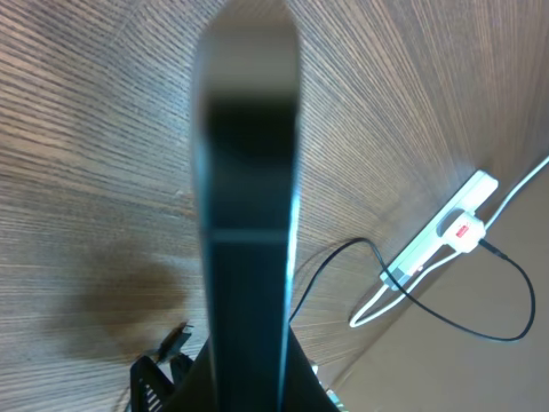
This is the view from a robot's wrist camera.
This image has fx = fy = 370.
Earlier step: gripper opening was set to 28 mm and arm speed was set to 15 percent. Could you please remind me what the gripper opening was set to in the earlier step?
The gripper opening was set to 28 mm.
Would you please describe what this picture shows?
A dark, blurry object is held up close to the camera above a brown wood-grain surface, with a white power strip, a plug, and black and white cables off to the right.
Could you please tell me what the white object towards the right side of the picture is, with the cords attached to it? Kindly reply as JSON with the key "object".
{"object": "power strip with a plug in it"}
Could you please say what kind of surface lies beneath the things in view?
A brown wood-grain surface
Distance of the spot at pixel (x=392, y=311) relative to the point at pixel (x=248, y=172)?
About 82.7 cm.
